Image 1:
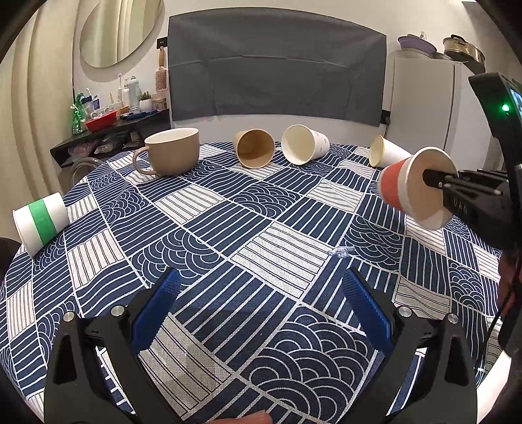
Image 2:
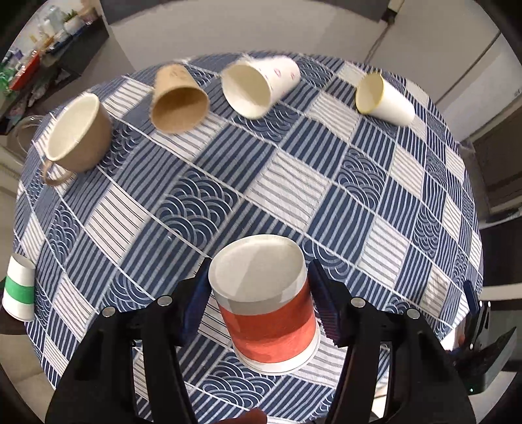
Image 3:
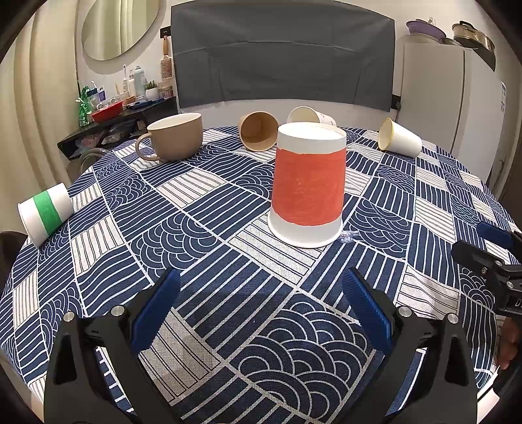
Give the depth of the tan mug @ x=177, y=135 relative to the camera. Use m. about 0.278 m
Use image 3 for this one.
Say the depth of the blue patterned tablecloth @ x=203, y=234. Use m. about 0.183 m
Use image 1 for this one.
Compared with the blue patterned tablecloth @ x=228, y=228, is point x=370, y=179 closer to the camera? no
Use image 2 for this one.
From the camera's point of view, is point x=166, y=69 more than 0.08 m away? yes
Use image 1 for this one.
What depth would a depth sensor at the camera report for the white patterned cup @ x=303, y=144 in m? about 0.347 m
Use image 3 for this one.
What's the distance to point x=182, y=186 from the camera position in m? about 0.252 m
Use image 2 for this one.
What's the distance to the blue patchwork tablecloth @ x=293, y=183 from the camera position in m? about 0.224 m
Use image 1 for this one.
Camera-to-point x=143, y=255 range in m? about 0.173 m
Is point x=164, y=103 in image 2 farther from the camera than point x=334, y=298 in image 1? yes
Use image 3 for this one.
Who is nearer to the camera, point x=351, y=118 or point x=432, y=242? point x=432, y=242
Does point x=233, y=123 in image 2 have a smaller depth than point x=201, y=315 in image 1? no
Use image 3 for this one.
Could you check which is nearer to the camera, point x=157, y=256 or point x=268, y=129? point x=157, y=256
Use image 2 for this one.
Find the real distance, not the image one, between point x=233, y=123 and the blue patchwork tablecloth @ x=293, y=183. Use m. about 0.108 m
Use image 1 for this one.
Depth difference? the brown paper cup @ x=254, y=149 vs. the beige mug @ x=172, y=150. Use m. about 0.074 m
